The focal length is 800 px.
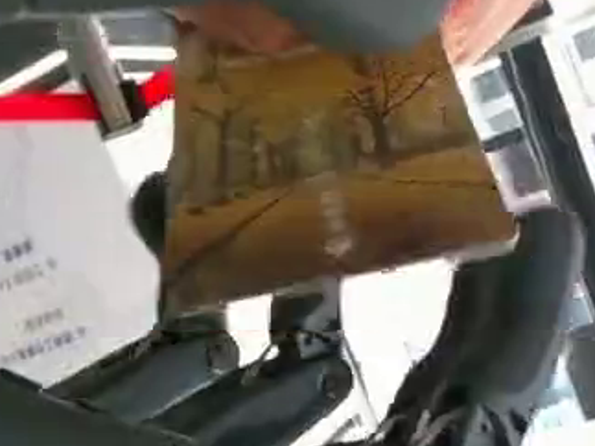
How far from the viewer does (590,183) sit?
318.1 cm

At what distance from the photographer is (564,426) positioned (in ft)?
10.996

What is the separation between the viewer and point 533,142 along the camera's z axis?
3.210 meters

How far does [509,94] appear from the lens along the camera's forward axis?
128.85 inches

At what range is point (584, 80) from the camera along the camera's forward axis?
10.385ft

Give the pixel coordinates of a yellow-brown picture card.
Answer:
(328, 170)

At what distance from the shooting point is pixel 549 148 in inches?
126.02
